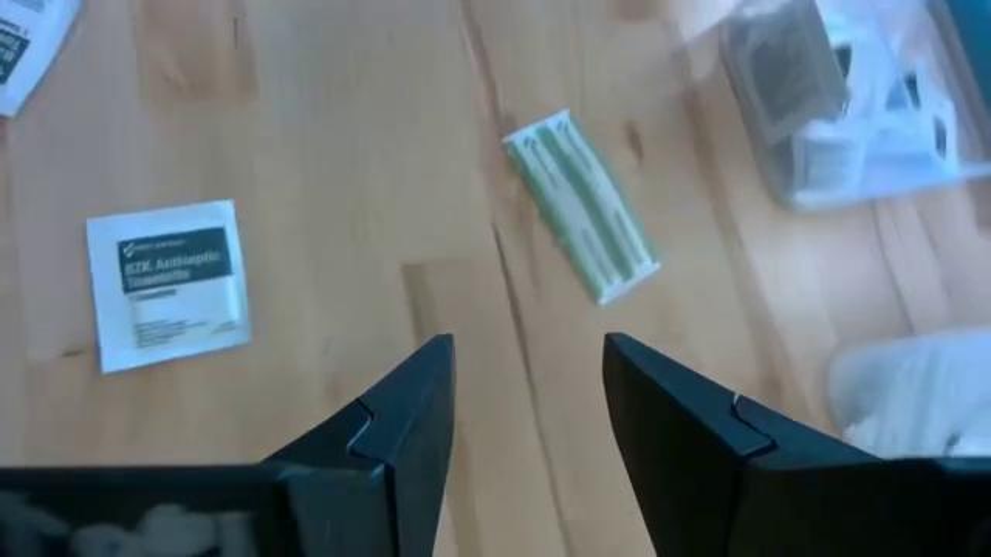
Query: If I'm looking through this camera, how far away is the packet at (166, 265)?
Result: Approximately 7.3 inches.
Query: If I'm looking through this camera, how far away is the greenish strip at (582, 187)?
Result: Approximately 9.3 inches.
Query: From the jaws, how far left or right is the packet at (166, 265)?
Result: 5.2 inches to the left.
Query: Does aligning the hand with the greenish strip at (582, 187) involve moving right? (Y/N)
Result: Y.
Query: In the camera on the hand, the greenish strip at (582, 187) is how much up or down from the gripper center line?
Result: 0.4 inches up.
